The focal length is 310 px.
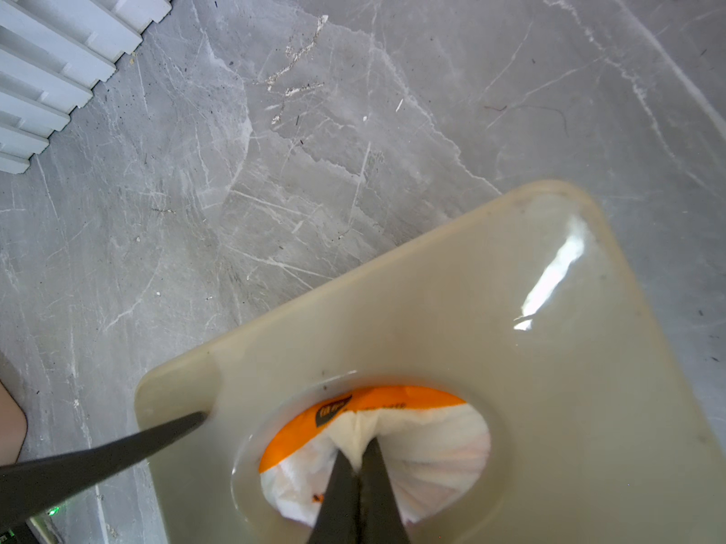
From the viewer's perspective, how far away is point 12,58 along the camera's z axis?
237 millimetres

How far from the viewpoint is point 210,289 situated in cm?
23.1

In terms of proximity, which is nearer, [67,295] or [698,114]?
[698,114]

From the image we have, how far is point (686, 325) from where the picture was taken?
5.79 inches

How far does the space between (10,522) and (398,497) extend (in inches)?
4.25

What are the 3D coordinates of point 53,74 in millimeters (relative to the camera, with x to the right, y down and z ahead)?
(-270, -160, 257)

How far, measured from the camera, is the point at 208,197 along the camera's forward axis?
0.233 m

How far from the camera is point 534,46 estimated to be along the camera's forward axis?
0.169 m

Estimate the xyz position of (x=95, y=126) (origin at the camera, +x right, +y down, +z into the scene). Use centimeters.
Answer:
(-25.0, -12.6, 27.6)

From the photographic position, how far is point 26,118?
0.275 metres

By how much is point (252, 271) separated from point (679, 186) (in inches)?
9.57

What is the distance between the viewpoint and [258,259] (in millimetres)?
218

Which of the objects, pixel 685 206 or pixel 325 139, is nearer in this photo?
pixel 685 206

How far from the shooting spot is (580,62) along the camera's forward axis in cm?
16.2

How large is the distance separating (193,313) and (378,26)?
230 millimetres

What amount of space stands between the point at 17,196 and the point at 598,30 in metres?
0.511

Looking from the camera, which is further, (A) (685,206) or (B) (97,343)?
(B) (97,343)
